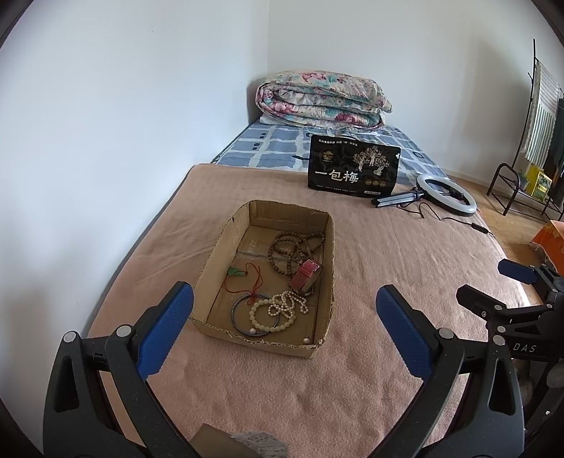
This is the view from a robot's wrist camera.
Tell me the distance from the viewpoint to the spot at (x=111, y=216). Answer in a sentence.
Judging by eye, the spot at (x=111, y=216) is 33.4 centimeters from the camera.
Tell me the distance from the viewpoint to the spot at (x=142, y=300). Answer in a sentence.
Judging by eye, the spot at (x=142, y=300) is 30.4 centimeters from the camera.
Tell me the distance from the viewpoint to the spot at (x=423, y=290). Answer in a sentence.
Judging by eye, the spot at (x=423, y=290) is 34.0 centimeters from the camera.
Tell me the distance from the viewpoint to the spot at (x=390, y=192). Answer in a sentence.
Judging by eye, the spot at (x=390, y=192) is 54.5 centimeters from the camera.
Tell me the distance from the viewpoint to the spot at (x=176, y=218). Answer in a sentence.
Judging by eye, the spot at (x=176, y=218) is 46.4 centimeters from the camera.
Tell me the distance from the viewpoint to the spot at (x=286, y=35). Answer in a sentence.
Judging by eye, the spot at (x=286, y=35) is 111.7 centimeters from the camera.
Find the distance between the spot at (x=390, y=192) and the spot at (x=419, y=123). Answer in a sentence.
Taking depth into account, the spot at (x=390, y=192) and the spot at (x=419, y=123) are 137.6 centimeters apart.
